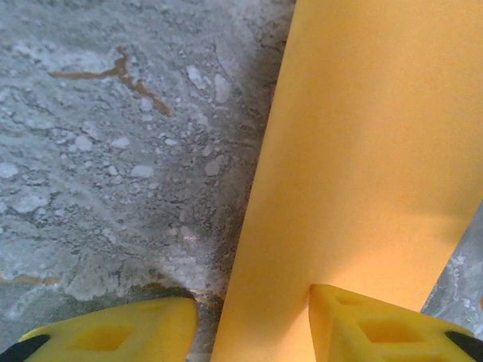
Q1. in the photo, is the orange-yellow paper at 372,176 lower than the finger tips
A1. No.

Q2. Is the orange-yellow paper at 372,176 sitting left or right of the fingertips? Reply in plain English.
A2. Hmm, right.

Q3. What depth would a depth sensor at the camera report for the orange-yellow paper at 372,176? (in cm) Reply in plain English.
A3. About 8.4 centimeters from the camera.

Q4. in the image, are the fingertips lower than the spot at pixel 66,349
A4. No.

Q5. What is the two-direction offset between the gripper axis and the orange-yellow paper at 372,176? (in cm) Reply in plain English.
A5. It's 3.5 centimeters to the right and 3.7 centimeters up in the gripper's frame.

